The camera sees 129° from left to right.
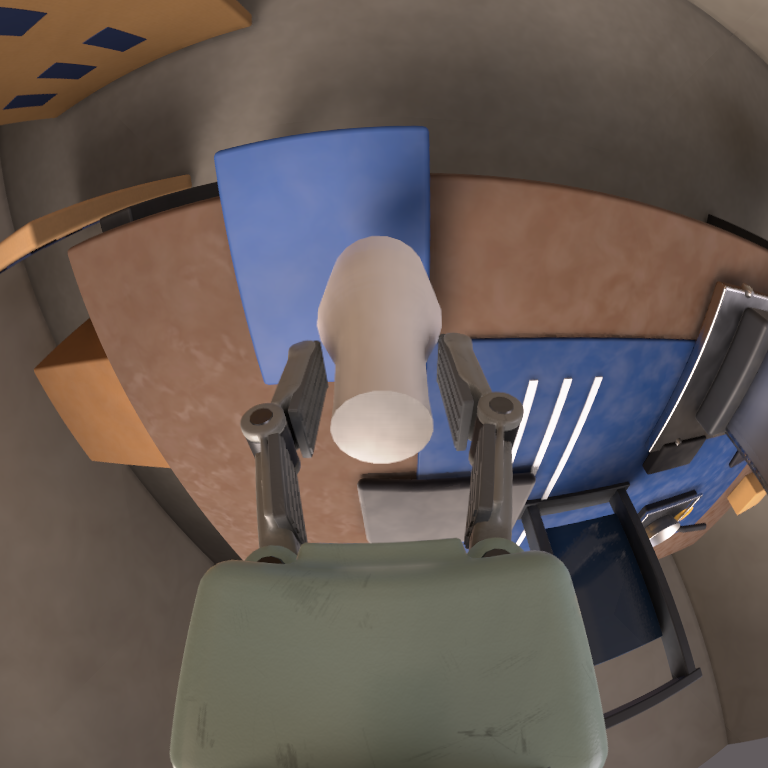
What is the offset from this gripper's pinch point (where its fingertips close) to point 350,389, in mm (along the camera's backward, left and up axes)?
(36, 9, -4)

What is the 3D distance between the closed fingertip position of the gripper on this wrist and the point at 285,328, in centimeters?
17.5

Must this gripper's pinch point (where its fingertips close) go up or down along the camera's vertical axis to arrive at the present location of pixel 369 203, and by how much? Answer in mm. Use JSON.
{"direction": "up", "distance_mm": 128}

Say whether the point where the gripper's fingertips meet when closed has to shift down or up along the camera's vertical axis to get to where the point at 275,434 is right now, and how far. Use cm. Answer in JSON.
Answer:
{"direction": "down", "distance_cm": 1.7}

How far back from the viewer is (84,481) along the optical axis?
128.2 cm

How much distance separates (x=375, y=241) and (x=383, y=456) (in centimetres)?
12.3

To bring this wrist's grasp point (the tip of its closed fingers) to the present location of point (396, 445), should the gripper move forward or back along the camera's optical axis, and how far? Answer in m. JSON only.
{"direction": "back", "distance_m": 0.028}

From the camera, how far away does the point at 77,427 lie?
86.0 cm

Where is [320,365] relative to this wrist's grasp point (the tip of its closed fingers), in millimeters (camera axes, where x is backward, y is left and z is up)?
(-2, 25, 5)

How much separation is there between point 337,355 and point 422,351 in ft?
0.10

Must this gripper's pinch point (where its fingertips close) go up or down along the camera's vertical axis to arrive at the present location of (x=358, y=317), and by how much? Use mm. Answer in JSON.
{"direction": "up", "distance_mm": 23}

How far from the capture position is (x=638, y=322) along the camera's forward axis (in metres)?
0.35

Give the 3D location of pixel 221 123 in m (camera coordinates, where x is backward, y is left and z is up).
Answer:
(-0.726, 0.487, 0.781)

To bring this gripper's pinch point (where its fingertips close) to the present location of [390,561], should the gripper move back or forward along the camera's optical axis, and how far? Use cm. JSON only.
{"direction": "back", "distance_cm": 8.0}

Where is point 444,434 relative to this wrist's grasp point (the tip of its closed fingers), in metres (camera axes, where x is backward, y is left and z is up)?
(-0.304, -0.081, -0.069)

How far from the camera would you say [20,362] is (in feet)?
2.97

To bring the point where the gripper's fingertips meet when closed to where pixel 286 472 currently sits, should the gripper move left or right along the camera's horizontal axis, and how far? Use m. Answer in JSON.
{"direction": "left", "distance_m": 0.026}

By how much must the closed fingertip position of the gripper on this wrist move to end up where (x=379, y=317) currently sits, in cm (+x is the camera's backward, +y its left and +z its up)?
(1.0, 0.1, 2.3)

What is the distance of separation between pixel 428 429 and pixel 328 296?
0.08 m

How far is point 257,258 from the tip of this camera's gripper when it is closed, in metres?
0.17
